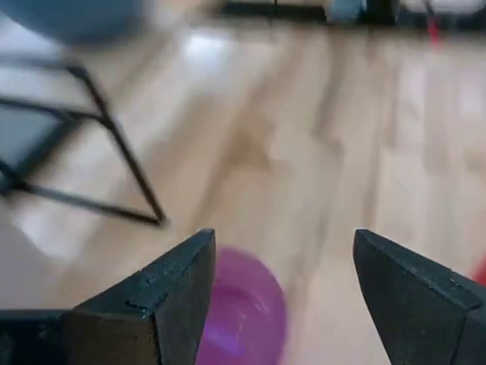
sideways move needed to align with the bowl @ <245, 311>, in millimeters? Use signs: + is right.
-19

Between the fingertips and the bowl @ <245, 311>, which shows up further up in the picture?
the fingertips

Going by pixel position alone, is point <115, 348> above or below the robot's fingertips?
below

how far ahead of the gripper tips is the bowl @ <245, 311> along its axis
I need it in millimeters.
128

